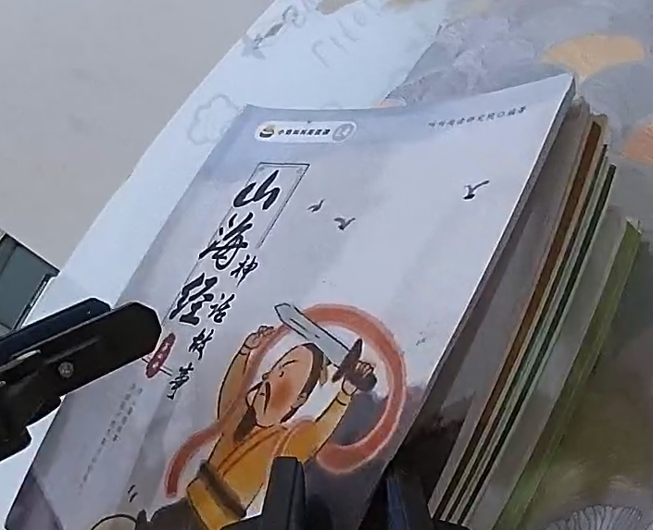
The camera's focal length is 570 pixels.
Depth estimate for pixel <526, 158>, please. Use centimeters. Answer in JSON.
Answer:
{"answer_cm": 15.4}
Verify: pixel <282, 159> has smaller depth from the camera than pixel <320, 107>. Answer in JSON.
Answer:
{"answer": true}
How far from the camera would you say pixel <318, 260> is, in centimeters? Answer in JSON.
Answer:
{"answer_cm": 18.4}
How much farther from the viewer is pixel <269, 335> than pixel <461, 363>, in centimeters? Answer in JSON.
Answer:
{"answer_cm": 4.1}
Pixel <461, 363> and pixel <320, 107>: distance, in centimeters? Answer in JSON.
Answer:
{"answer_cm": 31.3}
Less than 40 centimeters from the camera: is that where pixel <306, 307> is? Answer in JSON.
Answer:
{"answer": true}
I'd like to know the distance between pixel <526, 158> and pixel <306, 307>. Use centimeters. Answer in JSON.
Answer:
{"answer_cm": 7.9}
